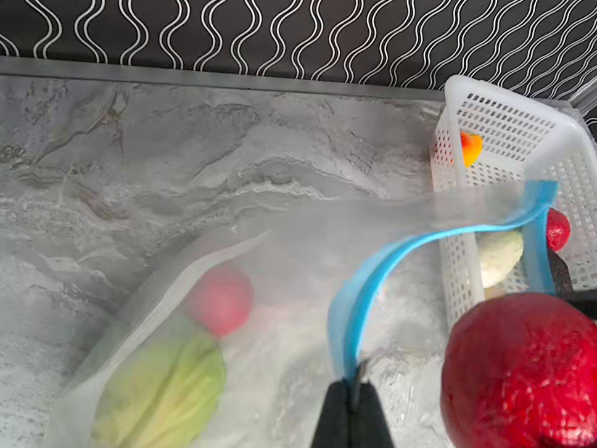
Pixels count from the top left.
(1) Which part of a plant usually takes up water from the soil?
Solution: The roots
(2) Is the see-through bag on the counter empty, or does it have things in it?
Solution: It has things in it
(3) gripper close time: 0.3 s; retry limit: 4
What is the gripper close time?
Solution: The gripper close time is 0.3 s.
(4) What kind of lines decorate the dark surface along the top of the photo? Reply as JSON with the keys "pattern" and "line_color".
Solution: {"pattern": "wavy", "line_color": "white"}
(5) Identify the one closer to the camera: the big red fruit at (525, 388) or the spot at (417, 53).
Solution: big red fruit at (525, 388)
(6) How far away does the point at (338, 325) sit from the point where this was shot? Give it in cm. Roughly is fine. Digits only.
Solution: 10
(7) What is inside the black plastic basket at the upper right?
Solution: The basket is white, not black
